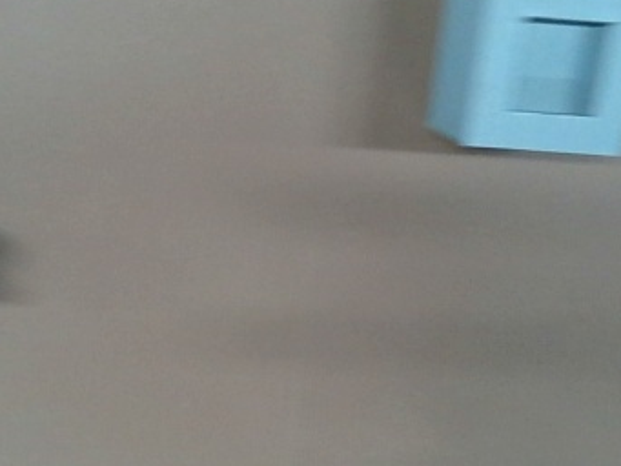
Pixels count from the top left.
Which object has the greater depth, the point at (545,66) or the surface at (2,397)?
Of the pair the point at (545,66) and the surface at (2,397), the one farther out is the surface at (2,397).
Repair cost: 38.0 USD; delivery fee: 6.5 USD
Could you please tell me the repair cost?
38.0 USD
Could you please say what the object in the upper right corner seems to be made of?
It looks like smooth plastic or a painted material, though the blur makes it hard to be certain.
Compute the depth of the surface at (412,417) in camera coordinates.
The distance from the camera to the surface at (412,417) comes out to 0.533 meters.
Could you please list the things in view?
A light blue boxy object, a plain brownish-gray surface, a dark blur
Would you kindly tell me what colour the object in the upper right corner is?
Light blue
